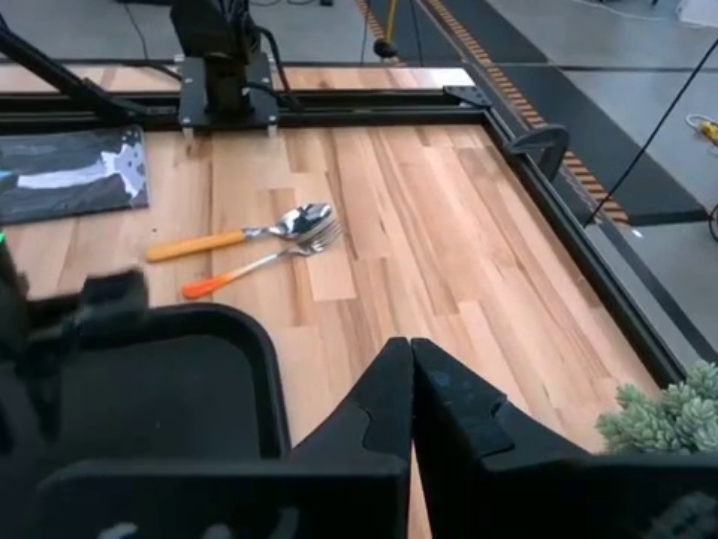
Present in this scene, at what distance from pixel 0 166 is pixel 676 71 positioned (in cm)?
370.3

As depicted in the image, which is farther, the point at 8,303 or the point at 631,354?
the point at 631,354

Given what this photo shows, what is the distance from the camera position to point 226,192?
0.558 metres

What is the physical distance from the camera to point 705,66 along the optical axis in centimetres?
314.7

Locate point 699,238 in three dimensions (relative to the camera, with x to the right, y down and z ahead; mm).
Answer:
(1370, -123, 1910)

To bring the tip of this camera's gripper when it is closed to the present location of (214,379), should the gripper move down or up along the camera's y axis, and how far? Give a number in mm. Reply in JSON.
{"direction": "down", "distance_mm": 70}

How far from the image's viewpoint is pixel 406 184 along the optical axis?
1.969ft

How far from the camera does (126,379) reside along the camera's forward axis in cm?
38.7

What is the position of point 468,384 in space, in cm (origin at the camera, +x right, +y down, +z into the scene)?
(1.8, 1.9, 8.0)

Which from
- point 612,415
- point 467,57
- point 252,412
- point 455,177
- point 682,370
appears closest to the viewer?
point 612,415

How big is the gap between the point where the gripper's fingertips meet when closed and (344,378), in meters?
0.308

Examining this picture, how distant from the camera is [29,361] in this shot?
27.4cm

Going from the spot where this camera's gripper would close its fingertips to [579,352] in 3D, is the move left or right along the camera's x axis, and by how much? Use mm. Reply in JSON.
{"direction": "right", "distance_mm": 194}

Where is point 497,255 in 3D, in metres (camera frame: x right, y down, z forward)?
(0.152, -0.016, 0.529)

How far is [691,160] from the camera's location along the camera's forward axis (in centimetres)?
232.3

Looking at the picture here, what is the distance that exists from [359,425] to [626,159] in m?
2.595

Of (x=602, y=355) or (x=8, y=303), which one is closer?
(x=8, y=303)

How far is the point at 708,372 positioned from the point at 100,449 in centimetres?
41.5

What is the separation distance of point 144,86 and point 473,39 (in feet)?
9.383

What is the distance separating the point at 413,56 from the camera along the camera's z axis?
9.191 ft

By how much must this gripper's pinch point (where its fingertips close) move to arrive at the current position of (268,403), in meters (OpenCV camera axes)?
(-0.081, 0.082, 0.258)

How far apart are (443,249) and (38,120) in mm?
512

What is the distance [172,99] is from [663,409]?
0.649 m

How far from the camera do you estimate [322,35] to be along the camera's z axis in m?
2.842

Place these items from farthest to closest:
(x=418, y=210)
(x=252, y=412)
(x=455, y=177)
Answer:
(x=455, y=177) > (x=418, y=210) > (x=252, y=412)

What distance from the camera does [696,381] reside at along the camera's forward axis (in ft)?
1.013

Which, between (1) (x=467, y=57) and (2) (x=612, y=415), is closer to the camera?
(2) (x=612, y=415)
